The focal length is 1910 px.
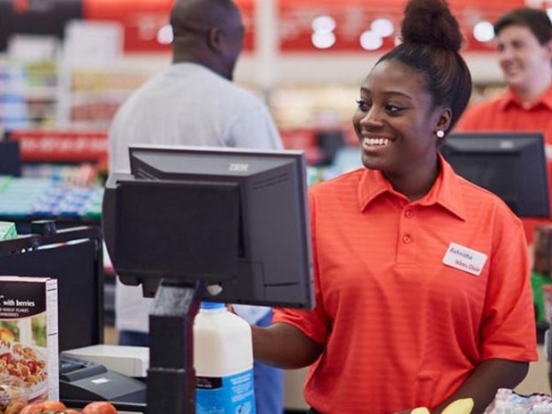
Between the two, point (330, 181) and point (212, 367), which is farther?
point (330, 181)

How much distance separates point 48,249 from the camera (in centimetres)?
481

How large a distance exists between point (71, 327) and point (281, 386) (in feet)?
7.06

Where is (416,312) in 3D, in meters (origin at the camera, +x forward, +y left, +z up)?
(4.49, -0.33, -0.25)

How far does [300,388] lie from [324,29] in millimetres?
16095

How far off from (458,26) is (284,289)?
118 centimetres

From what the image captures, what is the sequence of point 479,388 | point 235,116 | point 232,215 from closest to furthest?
1. point 232,215
2. point 479,388
3. point 235,116

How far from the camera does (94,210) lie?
772 centimetres

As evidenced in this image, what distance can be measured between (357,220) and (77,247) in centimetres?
81

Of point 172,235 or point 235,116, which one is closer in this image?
point 172,235

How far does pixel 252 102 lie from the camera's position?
6858 millimetres

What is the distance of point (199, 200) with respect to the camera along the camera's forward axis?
3631 millimetres

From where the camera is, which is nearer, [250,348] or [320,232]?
[250,348]

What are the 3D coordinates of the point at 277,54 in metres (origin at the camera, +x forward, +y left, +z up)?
(24.56, -0.02, 1.95)

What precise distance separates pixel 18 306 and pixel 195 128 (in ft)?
9.14

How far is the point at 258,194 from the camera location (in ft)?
12.4

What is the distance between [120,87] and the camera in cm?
2217

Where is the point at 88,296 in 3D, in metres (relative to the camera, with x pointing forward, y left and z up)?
(5.13, 0.50, -0.24)

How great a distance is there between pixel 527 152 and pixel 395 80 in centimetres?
298

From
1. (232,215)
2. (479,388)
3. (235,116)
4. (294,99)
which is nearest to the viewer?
(232,215)

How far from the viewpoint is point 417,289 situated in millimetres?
4478

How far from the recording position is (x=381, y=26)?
2402cm

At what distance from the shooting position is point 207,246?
11.9 feet
